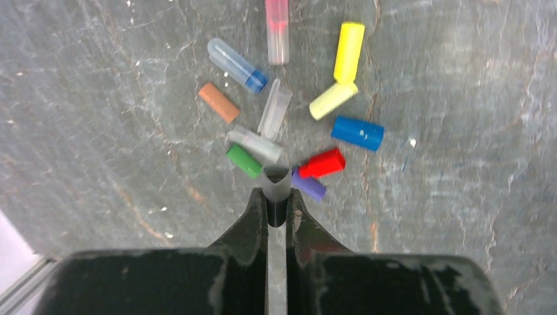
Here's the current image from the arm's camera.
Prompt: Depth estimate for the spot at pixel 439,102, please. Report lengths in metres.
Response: ~0.165 m

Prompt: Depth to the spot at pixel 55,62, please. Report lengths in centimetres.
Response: ~23.3 cm

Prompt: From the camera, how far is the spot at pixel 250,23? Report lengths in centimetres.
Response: ~17.0 cm

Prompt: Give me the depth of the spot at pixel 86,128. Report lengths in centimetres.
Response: ~27.0 cm

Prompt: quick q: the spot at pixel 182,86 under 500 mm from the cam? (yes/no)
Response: yes

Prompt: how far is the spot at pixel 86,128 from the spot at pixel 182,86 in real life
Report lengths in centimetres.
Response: ~13.1 cm

